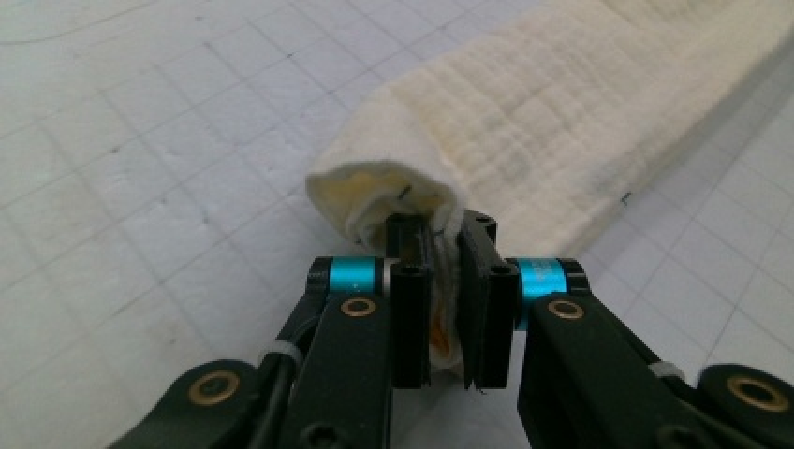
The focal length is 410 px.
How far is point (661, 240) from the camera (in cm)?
13.6
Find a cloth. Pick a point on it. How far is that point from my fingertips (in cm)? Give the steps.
Where the fingertips would meet: at (431, 251), depth ≈ 11.4 cm
Cloth: at (532, 126), depth ≈ 13.6 cm
Ahead = object depth − fingertip depth = 13.6 − 11.4 = 2.2 cm
Right of the fingertips ≈ 3.6 cm
Down from the fingertips ≈ -4.0 cm
Distance = √(ahead² + right² + down²) = √(2.2² + 3.6² + (-4.0)²) = 5.8 cm
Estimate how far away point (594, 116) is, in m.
0.146
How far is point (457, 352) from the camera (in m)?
0.090
